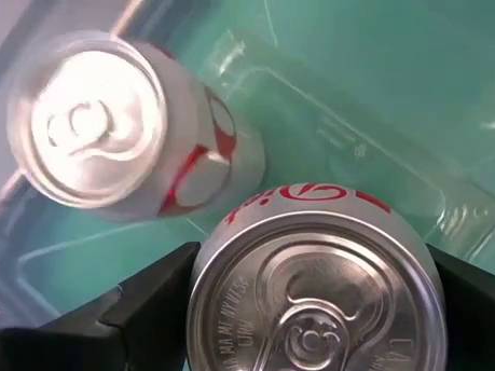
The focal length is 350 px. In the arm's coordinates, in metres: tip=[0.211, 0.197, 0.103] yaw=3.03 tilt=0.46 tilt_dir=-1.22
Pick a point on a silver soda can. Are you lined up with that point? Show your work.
Silver soda can: at (316, 297)
Where the gripper would land: (308, 258)
Offset right in the picture ≈ 0.006 m
Offset up in the picture ≈ -0.005 m
Picture right, in the arm's axes = (cos(yaw), sin(yaw)) = (cos(3.03), sin(3.03)) = (-0.994, 0.111)
Picture up, in the arm's axes = (-sin(yaw), cos(yaw)) = (-0.111, -0.994)
Move = offset right * picture right + offset up * picture up = 0.006 * (-0.994, 0.111) + (-0.005) * (-0.111, -0.994) = (-0.005, 0.006) m
Target = tip + move = (0.211, 0.197) + (-0.005, 0.006) = (0.206, 0.203) m
Distance to move = sqrt((-0.005)^2 + 0.006^2) = 0.008 m
Lined up (within 0.02 m)? 0.008 < 0.02, so yes
